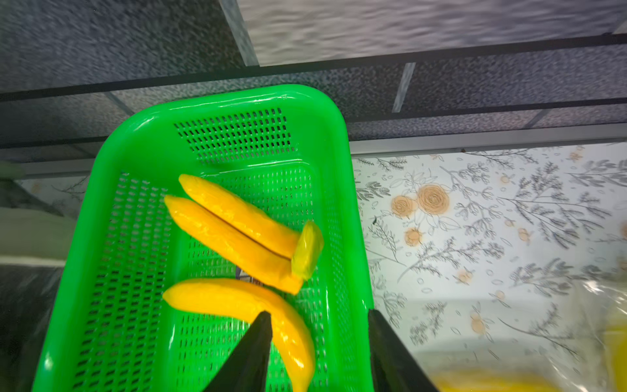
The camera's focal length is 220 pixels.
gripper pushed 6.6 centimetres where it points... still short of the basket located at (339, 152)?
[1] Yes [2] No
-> [1] Yes
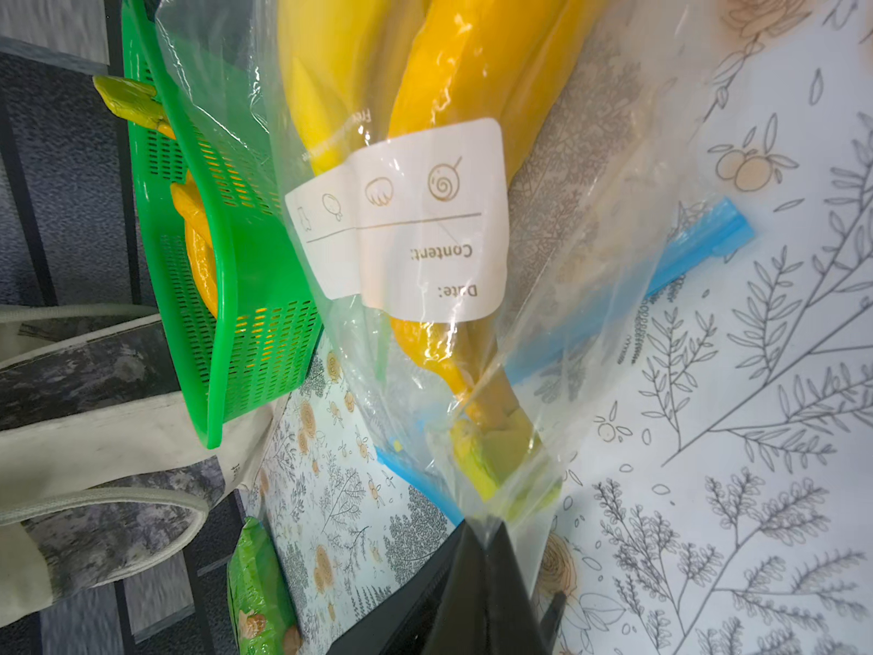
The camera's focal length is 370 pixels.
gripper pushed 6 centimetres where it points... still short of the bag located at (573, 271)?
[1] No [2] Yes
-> [2] Yes
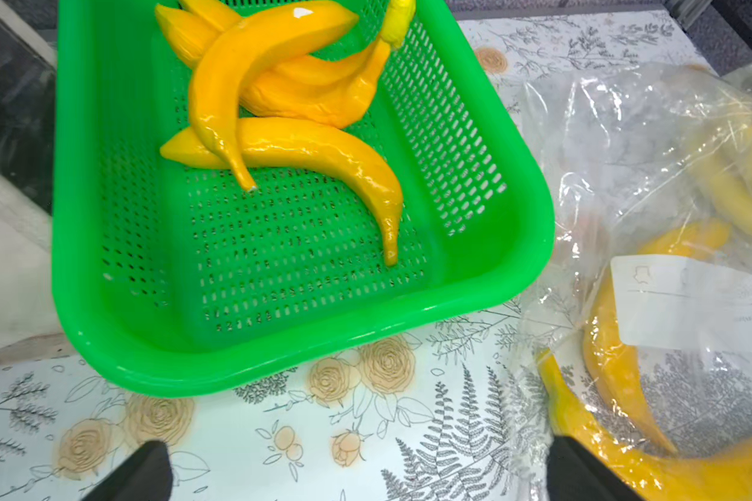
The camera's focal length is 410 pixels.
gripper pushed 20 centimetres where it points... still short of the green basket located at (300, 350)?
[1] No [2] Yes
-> [1] No
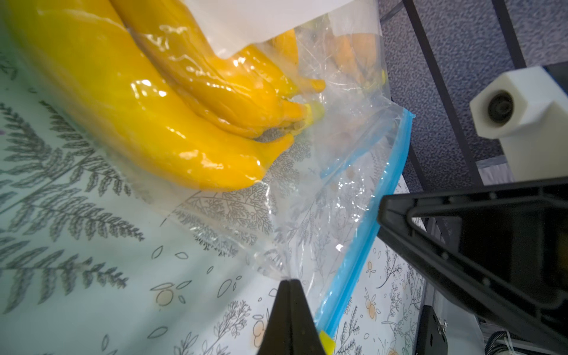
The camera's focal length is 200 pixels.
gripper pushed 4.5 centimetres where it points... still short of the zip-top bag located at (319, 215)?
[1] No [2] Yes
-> [2] Yes
